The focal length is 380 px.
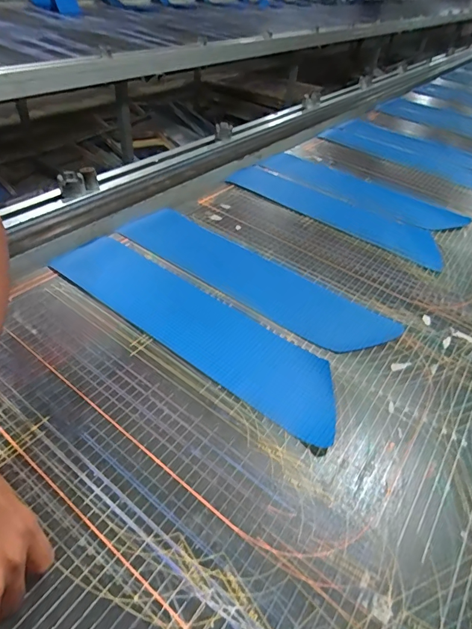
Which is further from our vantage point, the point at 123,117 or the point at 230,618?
the point at 123,117

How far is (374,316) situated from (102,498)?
377mm

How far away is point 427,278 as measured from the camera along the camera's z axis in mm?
577

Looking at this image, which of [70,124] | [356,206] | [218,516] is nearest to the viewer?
[218,516]

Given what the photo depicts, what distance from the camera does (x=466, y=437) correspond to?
15.21 inches

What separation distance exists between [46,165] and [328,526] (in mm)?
2126

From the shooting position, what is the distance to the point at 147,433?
35.6cm

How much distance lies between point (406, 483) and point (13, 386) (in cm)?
38.2

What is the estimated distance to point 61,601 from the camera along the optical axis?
0.26 meters

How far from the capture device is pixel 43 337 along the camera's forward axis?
423 mm

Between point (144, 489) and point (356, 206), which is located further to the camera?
point (356, 206)

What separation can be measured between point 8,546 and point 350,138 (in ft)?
3.47

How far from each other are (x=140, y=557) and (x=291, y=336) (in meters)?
0.27

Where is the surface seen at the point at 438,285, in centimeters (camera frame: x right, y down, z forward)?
(29.6, -4.3, 56.5)

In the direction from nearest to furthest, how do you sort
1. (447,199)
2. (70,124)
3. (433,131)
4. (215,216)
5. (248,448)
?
(248,448) < (215,216) < (447,199) < (433,131) < (70,124)

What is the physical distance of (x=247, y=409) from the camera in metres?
0.39

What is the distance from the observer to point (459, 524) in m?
0.33

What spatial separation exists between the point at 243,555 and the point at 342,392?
19.2 cm

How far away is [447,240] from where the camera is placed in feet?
2.20

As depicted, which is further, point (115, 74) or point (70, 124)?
point (70, 124)

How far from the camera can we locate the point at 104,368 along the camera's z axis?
0.40 metres

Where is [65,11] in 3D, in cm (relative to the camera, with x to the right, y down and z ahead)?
(-72.3, -128.8, 163.0)

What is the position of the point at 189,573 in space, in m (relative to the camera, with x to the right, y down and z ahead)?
(-0.034, 0.191, 0.280)
